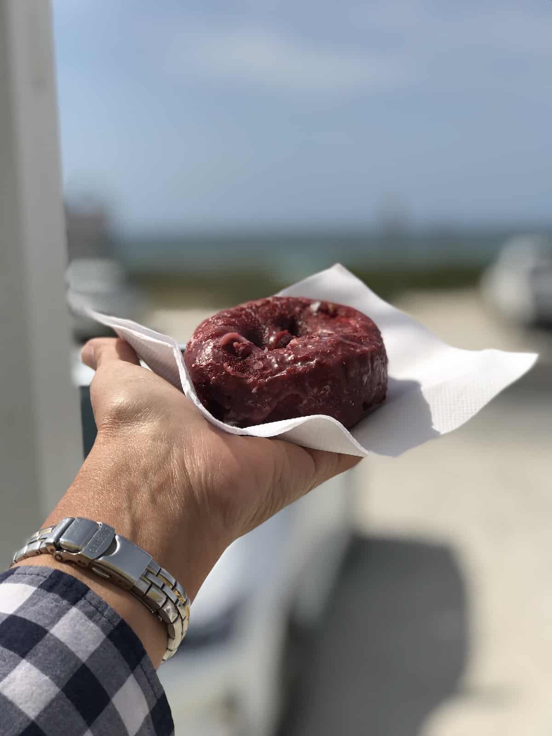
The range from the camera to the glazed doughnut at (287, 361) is forty centimetres.
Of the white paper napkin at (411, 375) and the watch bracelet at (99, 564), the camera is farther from the white paper napkin.
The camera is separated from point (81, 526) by thirty-three centimetres.
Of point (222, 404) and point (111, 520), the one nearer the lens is point (111, 520).
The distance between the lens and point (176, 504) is thirty-five centimetres.
